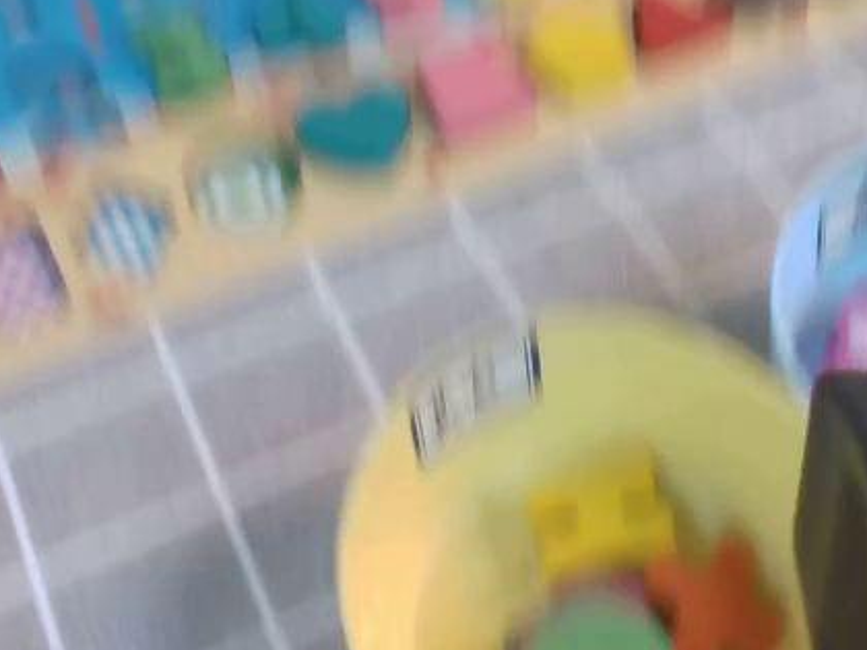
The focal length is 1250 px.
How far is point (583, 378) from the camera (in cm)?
30.6
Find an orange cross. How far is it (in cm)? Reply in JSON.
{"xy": [715, 605], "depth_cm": 28.9}
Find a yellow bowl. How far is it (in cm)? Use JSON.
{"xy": [434, 554], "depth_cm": 30.3}
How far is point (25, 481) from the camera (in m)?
0.320
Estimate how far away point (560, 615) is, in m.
0.291
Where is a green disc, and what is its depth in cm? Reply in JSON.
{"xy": [599, 640], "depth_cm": 28.4}
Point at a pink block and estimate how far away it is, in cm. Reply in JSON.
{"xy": [475, 85], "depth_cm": 38.3}
